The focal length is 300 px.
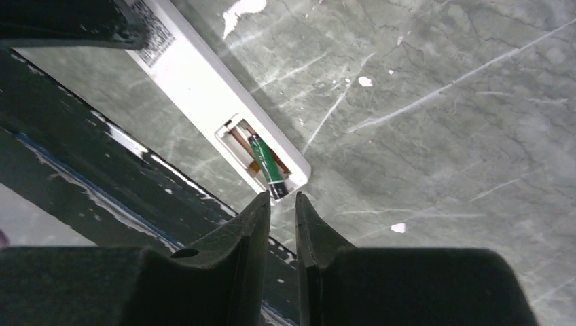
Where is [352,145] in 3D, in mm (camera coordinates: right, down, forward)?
(38, -11, 192)

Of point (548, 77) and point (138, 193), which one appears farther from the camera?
point (138, 193)

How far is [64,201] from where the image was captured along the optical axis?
0.249 m

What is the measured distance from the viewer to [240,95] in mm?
174

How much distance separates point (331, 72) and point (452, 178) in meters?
0.104

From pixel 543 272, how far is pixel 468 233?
0.061m

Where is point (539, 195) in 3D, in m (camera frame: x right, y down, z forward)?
(0.156, 0.022, 0.185)

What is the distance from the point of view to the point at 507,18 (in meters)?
0.152

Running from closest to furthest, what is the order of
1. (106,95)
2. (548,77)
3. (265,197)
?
(265,197) < (548,77) < (106,95)

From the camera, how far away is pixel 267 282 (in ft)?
0.829

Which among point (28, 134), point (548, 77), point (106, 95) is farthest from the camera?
point (28, 134)

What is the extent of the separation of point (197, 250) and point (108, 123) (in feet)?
0.618

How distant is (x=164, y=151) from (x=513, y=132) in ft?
0.760

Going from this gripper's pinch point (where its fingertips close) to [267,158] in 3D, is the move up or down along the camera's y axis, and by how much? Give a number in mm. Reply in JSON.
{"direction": "up", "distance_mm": 21}

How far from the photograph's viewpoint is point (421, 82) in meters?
0.170

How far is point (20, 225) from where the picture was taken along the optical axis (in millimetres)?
272

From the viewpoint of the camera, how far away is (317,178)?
0.676 feet

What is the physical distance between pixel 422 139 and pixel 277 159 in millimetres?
92

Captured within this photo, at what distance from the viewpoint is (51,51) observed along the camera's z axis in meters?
0.203

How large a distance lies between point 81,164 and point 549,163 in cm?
33.1

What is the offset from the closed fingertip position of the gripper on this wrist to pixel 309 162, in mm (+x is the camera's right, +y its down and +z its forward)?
(17, -18, 53)

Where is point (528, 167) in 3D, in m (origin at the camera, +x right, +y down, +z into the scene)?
(0.144, 0.004, 0.179)

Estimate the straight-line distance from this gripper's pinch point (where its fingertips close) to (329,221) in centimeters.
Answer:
8.0

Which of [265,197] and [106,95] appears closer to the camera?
[265,197]

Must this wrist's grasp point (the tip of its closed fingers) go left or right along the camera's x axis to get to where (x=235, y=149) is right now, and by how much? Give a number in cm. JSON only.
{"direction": "left", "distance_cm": 3.1}

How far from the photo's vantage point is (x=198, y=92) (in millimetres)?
174

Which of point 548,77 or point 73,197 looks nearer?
point 548,77
